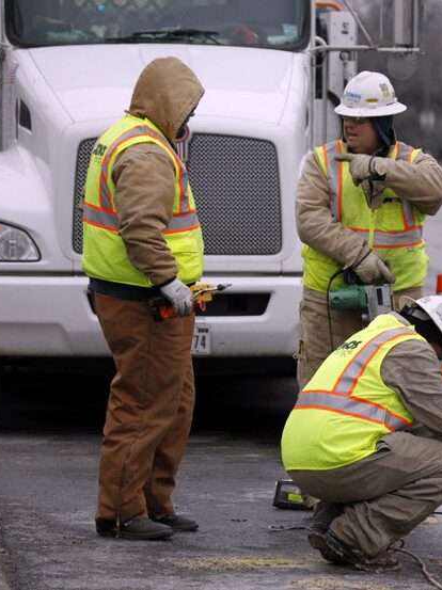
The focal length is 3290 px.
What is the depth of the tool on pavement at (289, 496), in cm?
1503.1
